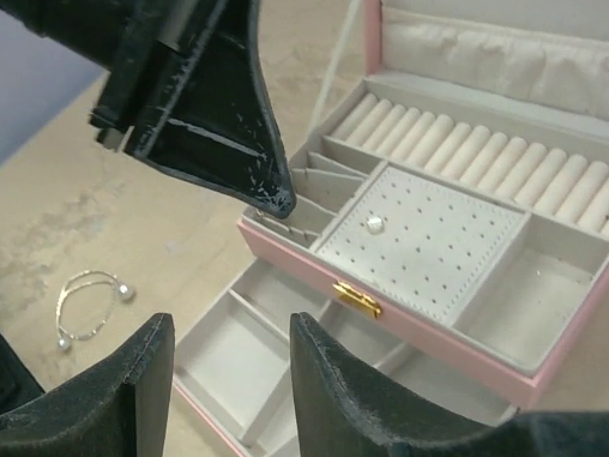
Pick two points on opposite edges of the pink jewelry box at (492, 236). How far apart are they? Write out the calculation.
True span: about 23.1 cm
Endpoints: (308, 137), (602, 295)
Span in pixels = sqrt((602 - 308)^2 + (295 - 137)^2) = 334 px
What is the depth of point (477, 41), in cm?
36.3
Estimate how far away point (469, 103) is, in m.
0.384
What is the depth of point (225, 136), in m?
0.231
